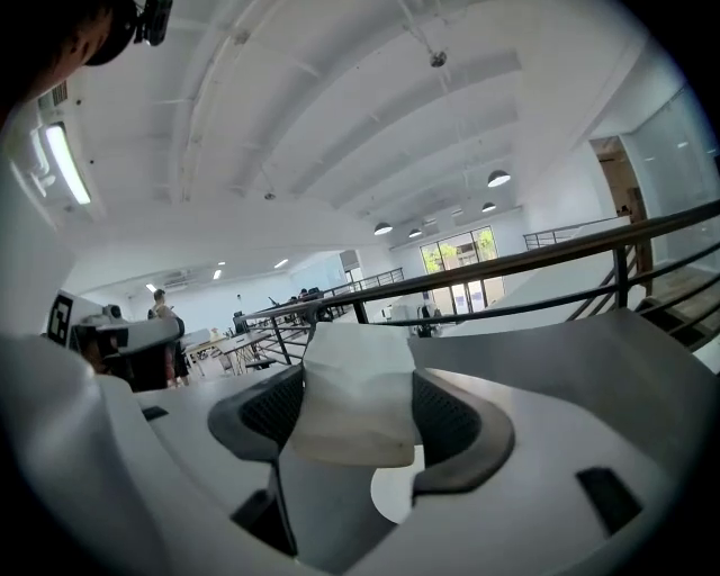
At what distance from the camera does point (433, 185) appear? The estimated depth of point (433, 185) from the camera is 191.9 inches.
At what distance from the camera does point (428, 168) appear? The estimated depth of point (428, 168) from the camera is 162.3 inches.
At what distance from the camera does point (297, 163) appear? The estimated depth of point (297, 163) from the camera is 122.7 inches.
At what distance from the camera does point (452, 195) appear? The estimated depth of point (452, 195) from the camera is 216.2 inches.
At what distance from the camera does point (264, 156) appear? The estimated depth of point (264, 156) from the camera is 96.9 inches.
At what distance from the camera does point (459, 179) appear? The estimated depth of point (459, 179) from the camera is 183.2 inches.
